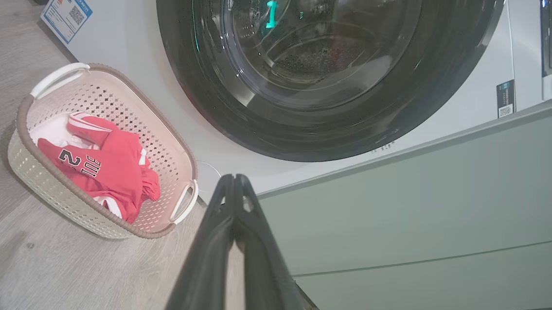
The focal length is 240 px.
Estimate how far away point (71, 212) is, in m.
0.392
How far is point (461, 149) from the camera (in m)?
0.466
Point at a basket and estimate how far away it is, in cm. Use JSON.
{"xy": [91, 89], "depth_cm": 46.4}
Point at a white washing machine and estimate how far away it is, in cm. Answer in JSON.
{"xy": [307, 79], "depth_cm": 47.4}
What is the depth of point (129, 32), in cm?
45.9
